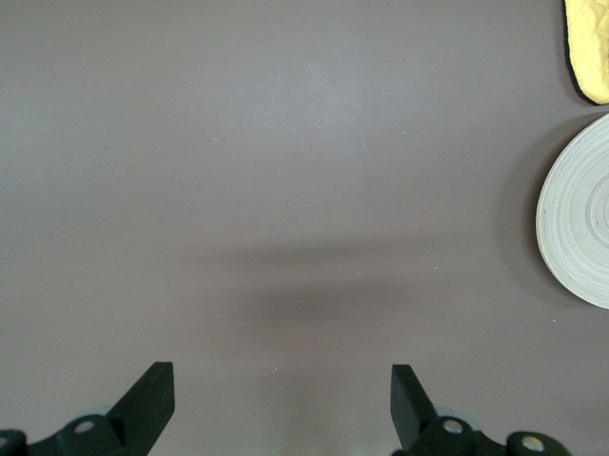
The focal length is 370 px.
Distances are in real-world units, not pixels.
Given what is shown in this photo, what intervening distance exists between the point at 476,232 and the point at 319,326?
0.942 ft

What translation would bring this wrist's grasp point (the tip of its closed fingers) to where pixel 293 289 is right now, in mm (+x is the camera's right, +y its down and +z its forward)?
(-12, 29, 427)

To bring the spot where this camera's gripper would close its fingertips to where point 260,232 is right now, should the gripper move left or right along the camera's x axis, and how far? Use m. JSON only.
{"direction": "left", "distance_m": 0.063}

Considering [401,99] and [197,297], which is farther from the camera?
[197,297]

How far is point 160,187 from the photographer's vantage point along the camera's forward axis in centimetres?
57.1

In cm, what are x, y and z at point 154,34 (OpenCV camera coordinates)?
(-22.1, -28.6, 52.8)

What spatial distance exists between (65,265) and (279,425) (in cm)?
45.4

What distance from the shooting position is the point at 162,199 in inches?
22.62

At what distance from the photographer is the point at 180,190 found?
57.0 cm

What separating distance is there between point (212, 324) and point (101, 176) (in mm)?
295

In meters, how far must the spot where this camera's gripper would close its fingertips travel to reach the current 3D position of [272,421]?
0.55

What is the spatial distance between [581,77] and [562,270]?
27.3 centimetres

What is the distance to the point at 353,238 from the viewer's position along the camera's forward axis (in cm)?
57.1

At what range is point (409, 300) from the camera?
58.7 cm

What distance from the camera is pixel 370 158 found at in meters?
0.55

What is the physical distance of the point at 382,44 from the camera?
0.52 metres

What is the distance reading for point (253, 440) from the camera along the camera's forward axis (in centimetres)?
65.4

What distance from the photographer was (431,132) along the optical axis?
1.758ft

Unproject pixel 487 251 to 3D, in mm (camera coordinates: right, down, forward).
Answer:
(278, 30, 567)

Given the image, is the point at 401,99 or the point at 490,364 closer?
the point at 401,99

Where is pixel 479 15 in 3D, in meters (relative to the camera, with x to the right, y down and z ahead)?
(0.236, -0.298, 0.502)

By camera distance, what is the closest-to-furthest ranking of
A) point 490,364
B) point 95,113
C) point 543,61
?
point 543,61, point 95,113, point 490,364

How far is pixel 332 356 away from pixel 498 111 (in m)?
0.46

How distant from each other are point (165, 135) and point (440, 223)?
438 mm

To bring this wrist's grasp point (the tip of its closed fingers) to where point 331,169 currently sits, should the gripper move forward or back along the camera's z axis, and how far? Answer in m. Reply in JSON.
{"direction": "forward", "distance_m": 0.387}

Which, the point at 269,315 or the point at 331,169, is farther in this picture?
the point at 269,315

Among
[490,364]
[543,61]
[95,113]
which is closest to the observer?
[543,61]
